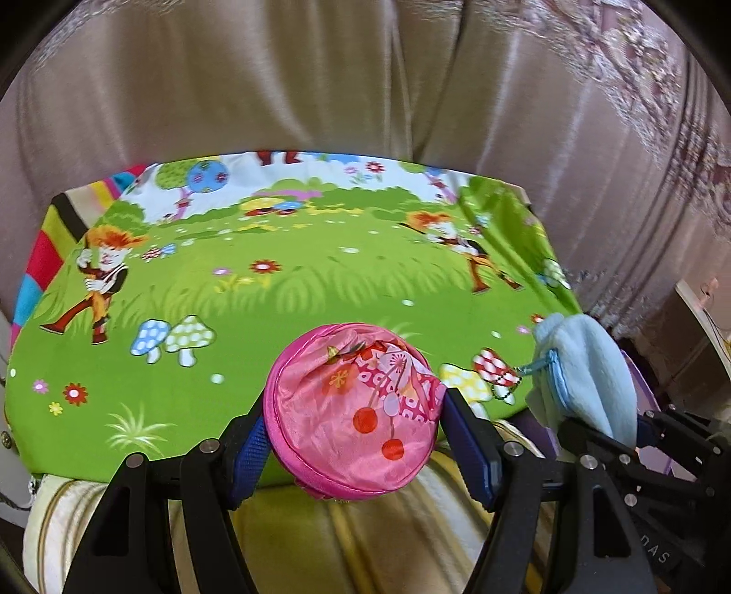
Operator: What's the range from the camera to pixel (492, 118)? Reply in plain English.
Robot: The camera is 0.505 metres from pixel (492, 118).
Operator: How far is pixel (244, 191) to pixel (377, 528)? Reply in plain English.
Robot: About 0.614 metres, straight-line.
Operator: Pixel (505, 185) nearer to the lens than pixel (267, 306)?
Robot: No.
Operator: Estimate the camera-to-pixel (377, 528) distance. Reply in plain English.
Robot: The depth is 0.125 metres.
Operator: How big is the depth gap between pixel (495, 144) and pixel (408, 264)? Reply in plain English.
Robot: Estimated 0.165 metres.
